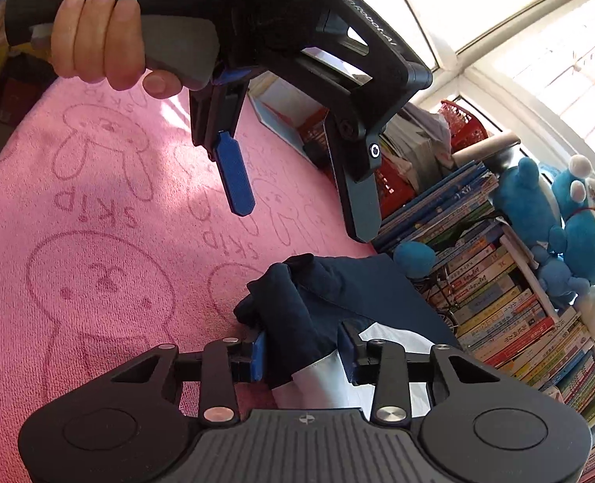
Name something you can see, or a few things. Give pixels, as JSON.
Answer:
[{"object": "window", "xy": [515, 47]}, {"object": "garment", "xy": [300, 302]}]

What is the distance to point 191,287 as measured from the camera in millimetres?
163

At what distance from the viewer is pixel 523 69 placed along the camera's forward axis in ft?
1.931

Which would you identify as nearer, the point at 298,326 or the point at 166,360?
the point at 166,360

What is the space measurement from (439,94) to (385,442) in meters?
1.013

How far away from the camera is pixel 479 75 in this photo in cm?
68.5

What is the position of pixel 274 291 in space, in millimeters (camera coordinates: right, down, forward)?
(-11, 23, 138)

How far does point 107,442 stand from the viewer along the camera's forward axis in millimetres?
39

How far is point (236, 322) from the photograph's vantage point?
6.83 inches

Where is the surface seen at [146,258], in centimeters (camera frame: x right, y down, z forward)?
(-8.5, 0.8, 15.0)

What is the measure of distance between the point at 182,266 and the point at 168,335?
0.162ft

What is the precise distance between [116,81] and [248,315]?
0.450 ft

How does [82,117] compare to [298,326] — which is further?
[82,117]

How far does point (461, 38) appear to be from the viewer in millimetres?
673

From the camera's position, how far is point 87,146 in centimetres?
15.7

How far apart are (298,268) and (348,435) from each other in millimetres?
154

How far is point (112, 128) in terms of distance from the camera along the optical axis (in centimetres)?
18.8
